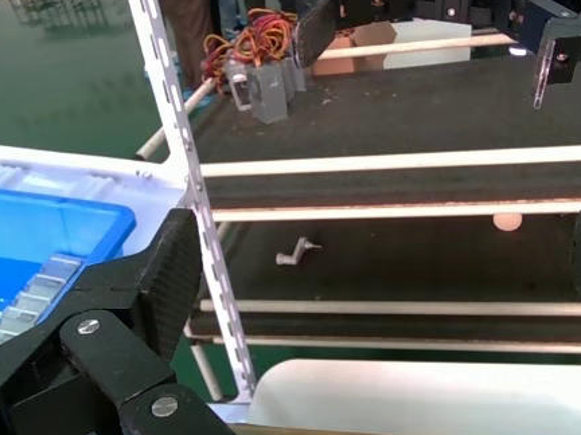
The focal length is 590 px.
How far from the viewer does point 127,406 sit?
0.297 feet

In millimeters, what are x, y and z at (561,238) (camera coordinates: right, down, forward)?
(717, 56, 1485)

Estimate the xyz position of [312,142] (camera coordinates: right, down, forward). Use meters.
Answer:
(0.053, -0.170, 1.331)

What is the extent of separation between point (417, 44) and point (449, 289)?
29.27 inches

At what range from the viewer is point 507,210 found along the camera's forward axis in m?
1.07

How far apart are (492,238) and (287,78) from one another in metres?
0.69

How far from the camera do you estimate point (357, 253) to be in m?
1.53

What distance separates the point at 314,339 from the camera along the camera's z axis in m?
1.39

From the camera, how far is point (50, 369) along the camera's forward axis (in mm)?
111

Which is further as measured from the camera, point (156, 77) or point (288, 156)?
point (288, 156)

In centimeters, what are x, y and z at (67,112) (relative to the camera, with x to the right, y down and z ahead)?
(-133.6, -64.4, 367.4)

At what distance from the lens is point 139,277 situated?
12.7 cm

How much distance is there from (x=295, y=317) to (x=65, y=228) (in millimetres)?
924

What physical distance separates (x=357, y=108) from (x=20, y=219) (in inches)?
40.62

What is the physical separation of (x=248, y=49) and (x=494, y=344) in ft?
3.03

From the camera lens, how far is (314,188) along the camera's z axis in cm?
118.4

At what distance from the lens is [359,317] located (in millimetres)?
1380

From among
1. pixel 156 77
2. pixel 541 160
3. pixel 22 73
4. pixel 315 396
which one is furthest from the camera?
pixel 22 73

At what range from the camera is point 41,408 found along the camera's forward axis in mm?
104

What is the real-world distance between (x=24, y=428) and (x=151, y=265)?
0.131 feet

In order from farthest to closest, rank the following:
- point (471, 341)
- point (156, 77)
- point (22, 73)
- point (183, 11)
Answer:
point (22, 73), point (183, 11), point (471, 341), point (156, 77)

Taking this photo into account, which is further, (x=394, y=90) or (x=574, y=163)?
(x=394, y=90)

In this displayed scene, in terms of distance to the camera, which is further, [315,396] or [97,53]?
[97,53]
